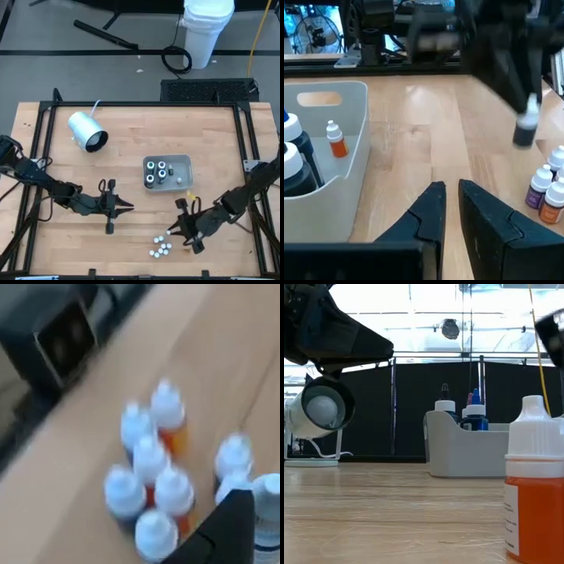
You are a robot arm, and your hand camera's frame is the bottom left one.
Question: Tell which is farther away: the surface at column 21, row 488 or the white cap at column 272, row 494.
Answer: The surface at column 21, row 488

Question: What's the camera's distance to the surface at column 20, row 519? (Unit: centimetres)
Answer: About 21.3 centimetres

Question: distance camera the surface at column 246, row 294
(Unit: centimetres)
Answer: About 29.9 centimetres

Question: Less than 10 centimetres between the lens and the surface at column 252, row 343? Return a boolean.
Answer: False

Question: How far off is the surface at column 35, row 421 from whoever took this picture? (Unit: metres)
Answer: About 0.251 metres

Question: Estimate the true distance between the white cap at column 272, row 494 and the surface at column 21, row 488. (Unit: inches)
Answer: About 6.2 inches

